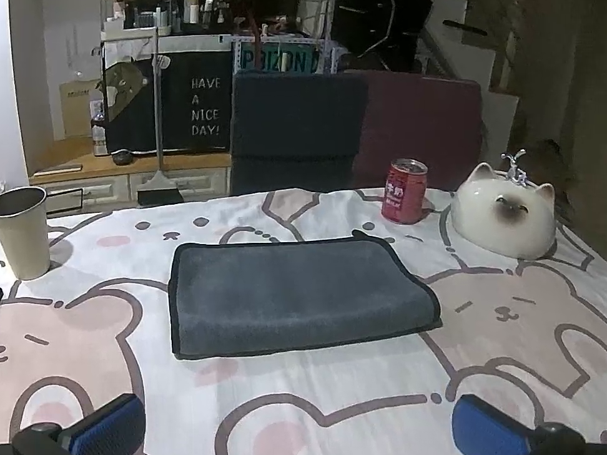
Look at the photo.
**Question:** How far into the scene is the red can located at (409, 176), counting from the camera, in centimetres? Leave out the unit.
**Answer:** 67.7

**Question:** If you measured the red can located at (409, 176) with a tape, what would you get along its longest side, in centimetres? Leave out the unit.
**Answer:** 10.1

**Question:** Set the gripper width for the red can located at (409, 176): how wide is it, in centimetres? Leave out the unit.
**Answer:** 6.1

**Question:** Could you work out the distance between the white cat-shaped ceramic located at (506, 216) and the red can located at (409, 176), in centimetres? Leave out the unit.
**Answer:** 15.9

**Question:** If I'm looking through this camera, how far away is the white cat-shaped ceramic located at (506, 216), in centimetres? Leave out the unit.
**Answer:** 64.3

